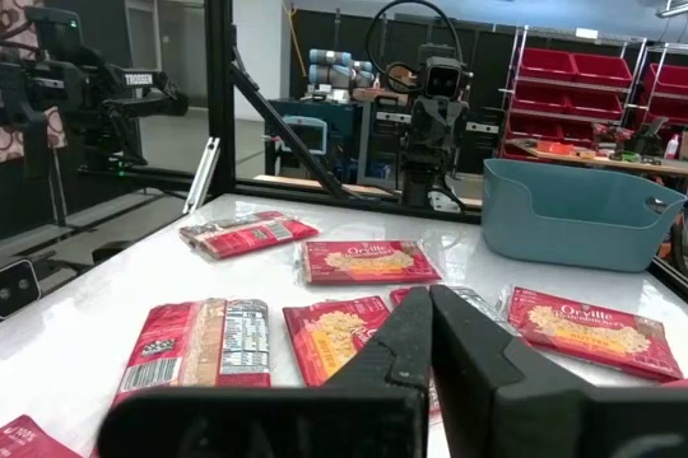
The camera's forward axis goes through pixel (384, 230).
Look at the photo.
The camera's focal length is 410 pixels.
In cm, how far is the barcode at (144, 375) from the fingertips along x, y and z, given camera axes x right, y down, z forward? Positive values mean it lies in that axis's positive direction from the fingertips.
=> (-18.4, 8.6, 18.5)
